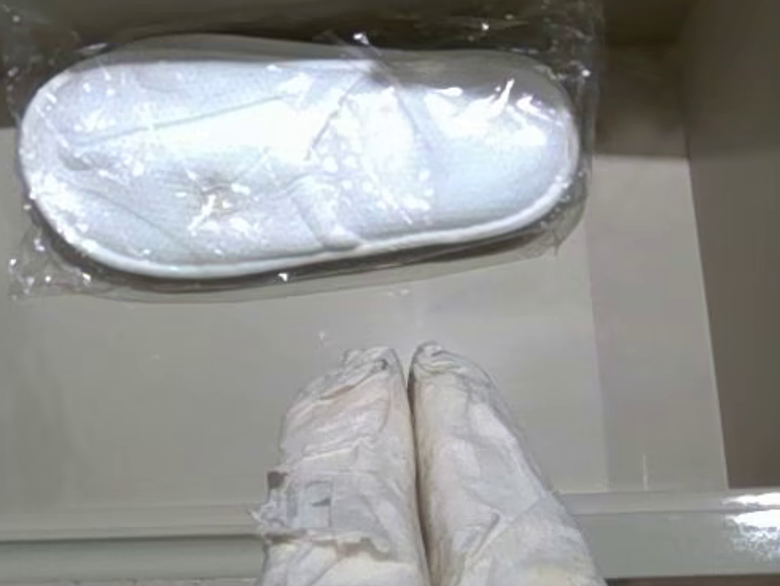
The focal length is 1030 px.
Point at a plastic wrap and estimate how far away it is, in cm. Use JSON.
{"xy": [252, 153], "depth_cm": 50.8}
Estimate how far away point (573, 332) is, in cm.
51.9
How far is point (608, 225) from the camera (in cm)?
53.1
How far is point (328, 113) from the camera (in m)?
0.51
